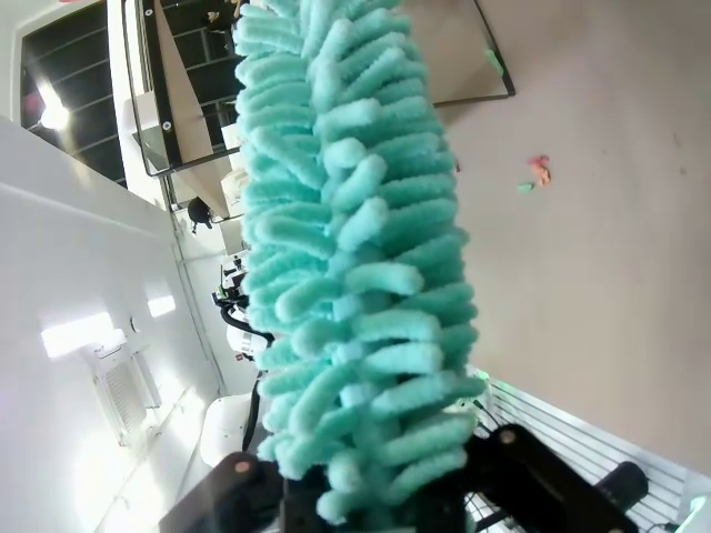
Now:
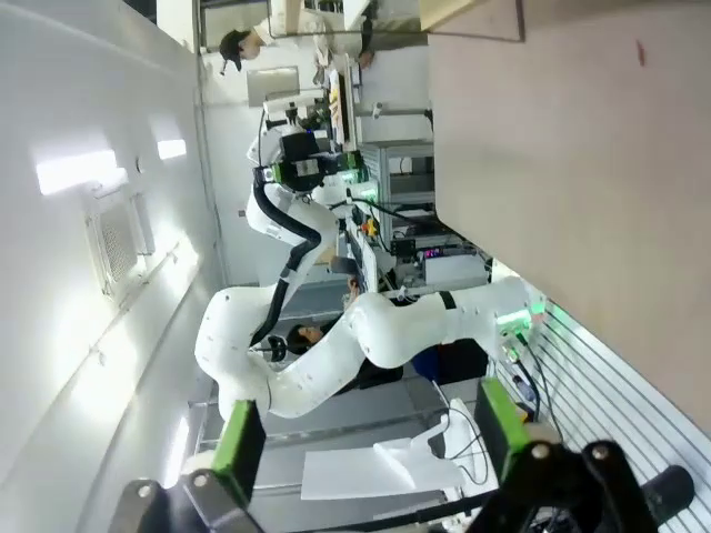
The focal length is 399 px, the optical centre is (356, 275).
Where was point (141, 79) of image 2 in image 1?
[122, 242]
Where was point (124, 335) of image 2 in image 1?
[147, 483]
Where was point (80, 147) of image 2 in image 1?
[77, 311]
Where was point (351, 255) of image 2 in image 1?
hidden
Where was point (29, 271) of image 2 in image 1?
[48, 427]
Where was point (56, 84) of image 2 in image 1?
[46, 254]
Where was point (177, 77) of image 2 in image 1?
[155, 236]
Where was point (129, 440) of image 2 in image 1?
out of view
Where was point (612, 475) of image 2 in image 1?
on the gripper
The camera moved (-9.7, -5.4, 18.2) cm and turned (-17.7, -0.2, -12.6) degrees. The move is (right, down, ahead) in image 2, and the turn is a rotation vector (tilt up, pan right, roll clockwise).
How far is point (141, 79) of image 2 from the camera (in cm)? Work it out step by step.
In image 1: (122, 242)
Lens distortion: too large to triangulate
Estimated depth ≈ 310.7 cm
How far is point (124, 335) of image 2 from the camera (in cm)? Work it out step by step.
In image 1: (147, 483)
Lens distortion: too large to triangulate
Estimated depth ≈ 260.8 cm
